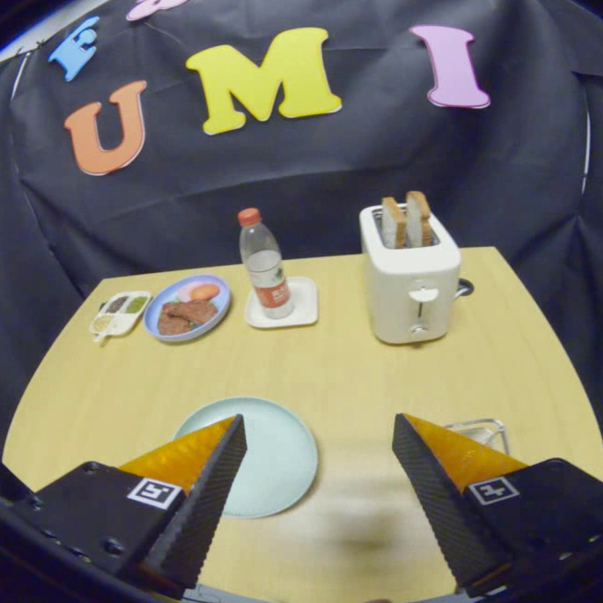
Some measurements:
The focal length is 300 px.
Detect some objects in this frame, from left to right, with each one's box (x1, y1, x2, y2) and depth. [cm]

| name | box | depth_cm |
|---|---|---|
| brown meat | [158, 312, 191, 336] | 52.9 |
| brown meat | [162, 301, 217, 325] | 54.5 |
| light blue plate | [174, 396, 318, 518] | 30.9 |
| plastic bottle | [238, 207, 294, 319] | 44.0 |
| white square tray | [244, 277, 318, 328] | 59.6 |
| white toaster | [360, 206, 461, 344] | 37.1 |
| bread slice | [381, 196, 407, 249] | 40.8 |
| bread slice | [406, 191, 432, 247] | 40.1 |

